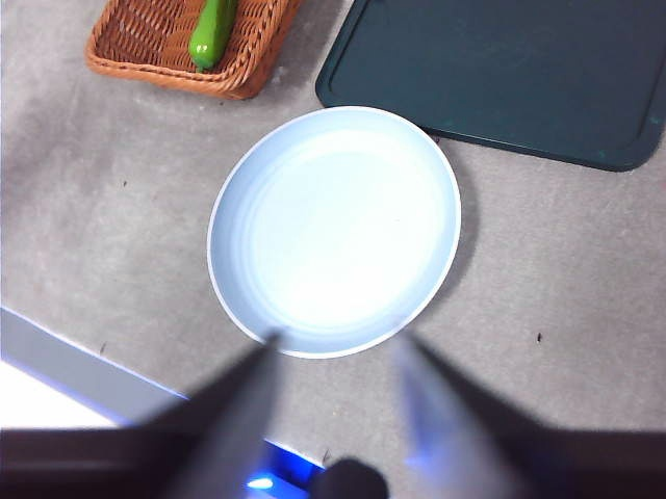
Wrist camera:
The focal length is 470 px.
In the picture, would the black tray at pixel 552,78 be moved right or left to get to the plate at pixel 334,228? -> left
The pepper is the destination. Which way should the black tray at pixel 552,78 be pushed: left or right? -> left
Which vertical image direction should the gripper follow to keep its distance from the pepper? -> down
